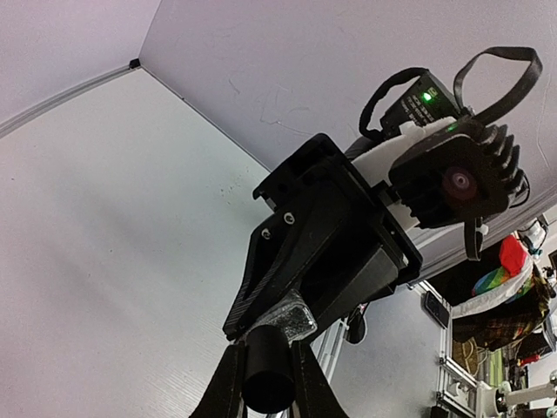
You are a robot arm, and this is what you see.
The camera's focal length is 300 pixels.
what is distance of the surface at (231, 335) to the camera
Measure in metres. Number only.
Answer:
0.108
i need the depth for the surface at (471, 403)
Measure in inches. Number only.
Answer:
27.4
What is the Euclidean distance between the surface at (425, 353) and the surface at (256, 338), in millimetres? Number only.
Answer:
866
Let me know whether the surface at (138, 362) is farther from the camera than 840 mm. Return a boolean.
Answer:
False
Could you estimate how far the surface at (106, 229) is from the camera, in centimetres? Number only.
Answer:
45.0
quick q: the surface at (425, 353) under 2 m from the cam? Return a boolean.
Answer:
True
